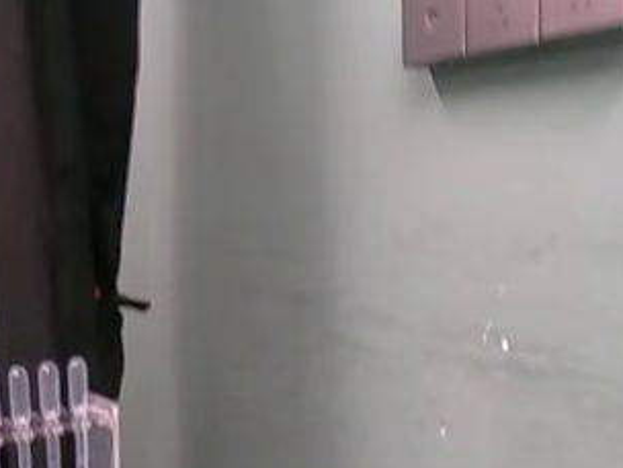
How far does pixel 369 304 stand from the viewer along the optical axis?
3.270 feet

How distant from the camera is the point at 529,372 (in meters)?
0.809

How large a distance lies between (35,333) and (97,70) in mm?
400

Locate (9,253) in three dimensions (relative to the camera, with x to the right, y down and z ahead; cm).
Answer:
(-35.3, 2.3, 94.4)

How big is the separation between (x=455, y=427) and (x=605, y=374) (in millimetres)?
205

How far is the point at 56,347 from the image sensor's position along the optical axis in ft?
3.175

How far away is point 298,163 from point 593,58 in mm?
452

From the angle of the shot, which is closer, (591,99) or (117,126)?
(591,99)

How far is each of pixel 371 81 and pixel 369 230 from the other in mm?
178

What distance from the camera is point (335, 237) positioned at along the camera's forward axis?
1043 millimetres

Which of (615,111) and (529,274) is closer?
(615,111)

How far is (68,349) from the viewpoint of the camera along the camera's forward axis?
3.240 ft

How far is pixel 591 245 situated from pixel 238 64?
0.636m

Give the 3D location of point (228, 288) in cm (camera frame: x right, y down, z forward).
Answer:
(-12.9, 8.5, 125.1)

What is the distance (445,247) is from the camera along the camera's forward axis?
894mm

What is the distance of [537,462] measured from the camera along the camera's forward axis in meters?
0.802

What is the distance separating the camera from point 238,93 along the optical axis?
1.208 meters

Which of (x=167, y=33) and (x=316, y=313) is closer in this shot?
(x=316, y=313)

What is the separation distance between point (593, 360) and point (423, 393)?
0.234 meters

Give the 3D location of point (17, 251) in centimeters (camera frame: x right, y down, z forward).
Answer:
(-34.4, 2.1, 94.4)

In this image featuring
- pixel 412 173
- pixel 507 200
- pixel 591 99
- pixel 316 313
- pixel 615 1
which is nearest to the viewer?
pixel 615 1

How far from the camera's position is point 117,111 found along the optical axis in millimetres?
1192

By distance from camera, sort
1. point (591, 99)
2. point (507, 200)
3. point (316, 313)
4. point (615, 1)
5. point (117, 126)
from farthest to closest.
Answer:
1. point (117, 126)
2. point (316, 313)
3. point (507, 200)
4. point (591, 99)
5. point (615, 1)
